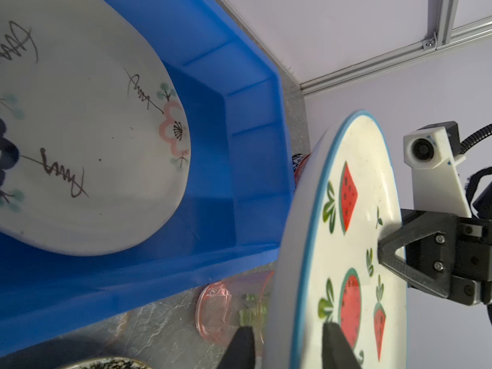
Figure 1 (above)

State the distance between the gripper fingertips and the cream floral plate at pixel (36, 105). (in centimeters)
22.0 cm
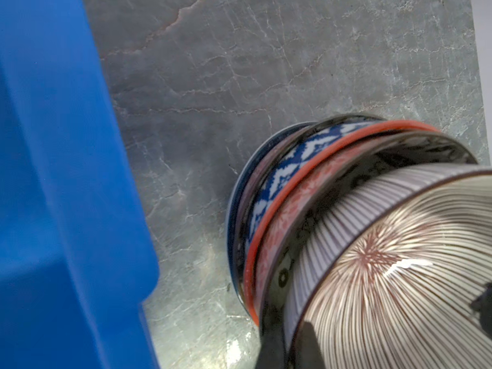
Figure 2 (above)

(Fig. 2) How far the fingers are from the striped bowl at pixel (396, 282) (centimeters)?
7.5 cm
